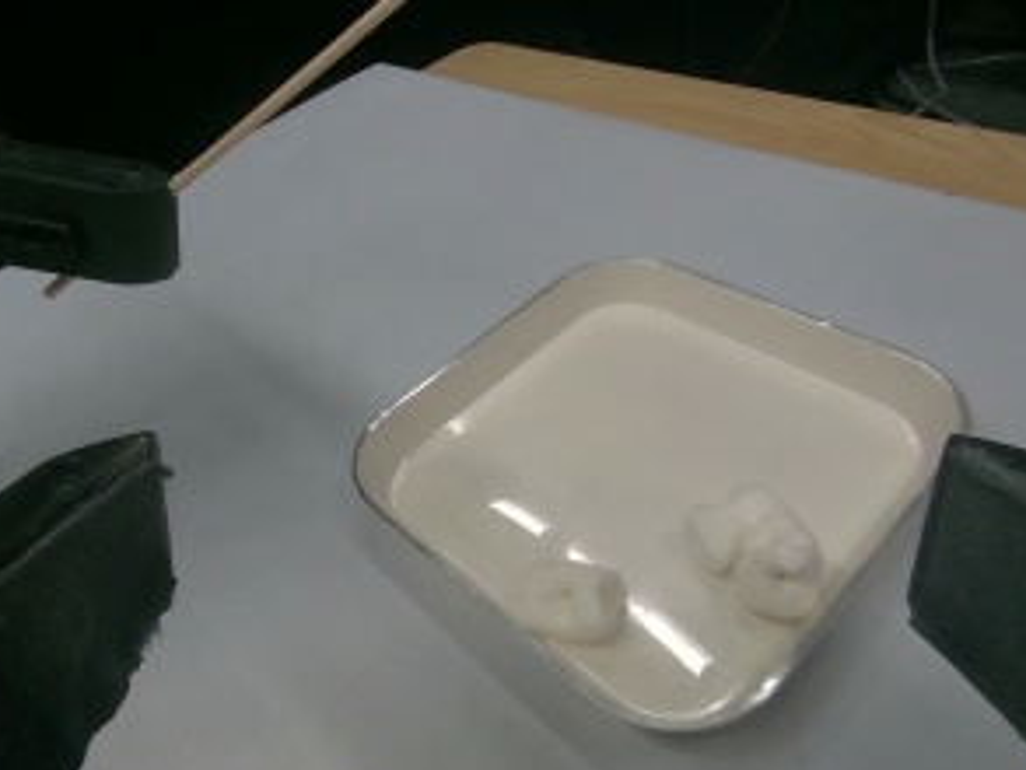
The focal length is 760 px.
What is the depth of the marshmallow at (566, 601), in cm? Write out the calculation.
Real size ≈ 2.7 cm
Endpoints: (528, 598), (625, 606)
Size in the image = √((625 − 528)² + (606 − 598)²) = 97 px
Distance = focal length × real size / size in the image = 760 × 2.7 / 97 = 21.2 cm
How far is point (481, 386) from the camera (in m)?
0.29
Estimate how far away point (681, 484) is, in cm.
24.2
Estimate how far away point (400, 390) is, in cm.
30.3
